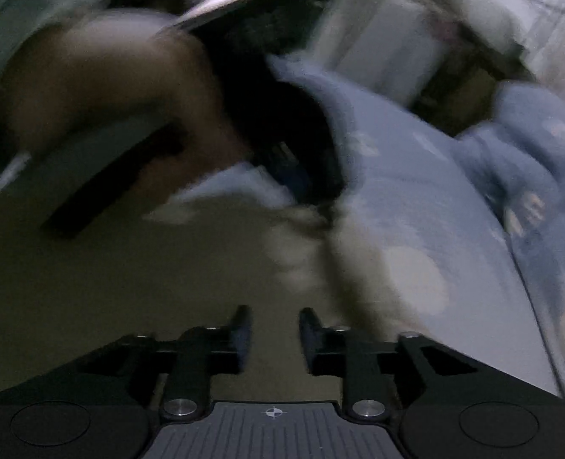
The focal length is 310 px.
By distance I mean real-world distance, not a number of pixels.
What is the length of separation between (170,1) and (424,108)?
1.104m

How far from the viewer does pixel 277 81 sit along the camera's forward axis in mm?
139

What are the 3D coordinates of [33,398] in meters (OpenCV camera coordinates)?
(-0.053, 0.036, 0.046)

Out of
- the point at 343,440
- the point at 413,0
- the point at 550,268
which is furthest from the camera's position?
the point at 413,0

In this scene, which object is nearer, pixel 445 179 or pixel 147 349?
pixel 147 349

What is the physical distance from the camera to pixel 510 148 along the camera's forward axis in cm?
52.4

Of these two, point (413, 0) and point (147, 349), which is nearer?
point (147, 349)

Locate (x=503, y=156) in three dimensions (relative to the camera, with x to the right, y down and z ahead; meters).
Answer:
(0.433, -0.146, 0.516)

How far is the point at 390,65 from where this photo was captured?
910 millimetres

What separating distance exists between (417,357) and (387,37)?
103.2 centimetres

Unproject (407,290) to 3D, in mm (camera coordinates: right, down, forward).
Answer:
(124, 60, 301)

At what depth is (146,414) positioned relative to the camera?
0.051m

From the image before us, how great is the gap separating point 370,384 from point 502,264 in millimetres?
494

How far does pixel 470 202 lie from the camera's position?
52.1cm

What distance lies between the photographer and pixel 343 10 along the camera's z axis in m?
0.930

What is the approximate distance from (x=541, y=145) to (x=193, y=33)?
0.633m

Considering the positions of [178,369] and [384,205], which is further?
[384,205]

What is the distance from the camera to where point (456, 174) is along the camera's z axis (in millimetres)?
588

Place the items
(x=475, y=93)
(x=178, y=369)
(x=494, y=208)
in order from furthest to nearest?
1. (x=475, y=93)
2. (x=494, y=208)
3. (x=178, y=369)

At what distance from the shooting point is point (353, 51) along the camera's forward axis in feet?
2.938

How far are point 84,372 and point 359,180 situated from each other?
38.1 centimetres

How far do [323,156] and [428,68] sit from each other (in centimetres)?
101.6

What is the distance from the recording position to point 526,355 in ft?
1.025
